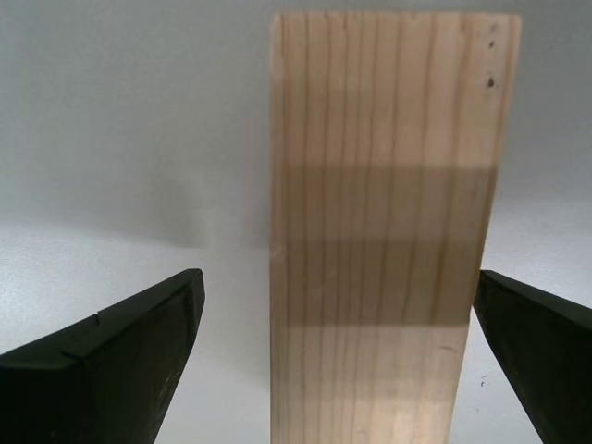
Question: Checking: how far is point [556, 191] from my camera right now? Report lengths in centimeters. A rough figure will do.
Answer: around 12 centimeters

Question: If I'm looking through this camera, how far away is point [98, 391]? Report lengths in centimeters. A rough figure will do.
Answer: around 6 centimeters

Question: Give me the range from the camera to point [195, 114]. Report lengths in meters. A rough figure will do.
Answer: around 0.12 meters

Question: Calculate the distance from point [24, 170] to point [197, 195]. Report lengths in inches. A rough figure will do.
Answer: around 2 inches

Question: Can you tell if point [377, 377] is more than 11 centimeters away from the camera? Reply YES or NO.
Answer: NO

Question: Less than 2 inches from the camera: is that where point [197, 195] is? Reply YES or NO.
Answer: NO

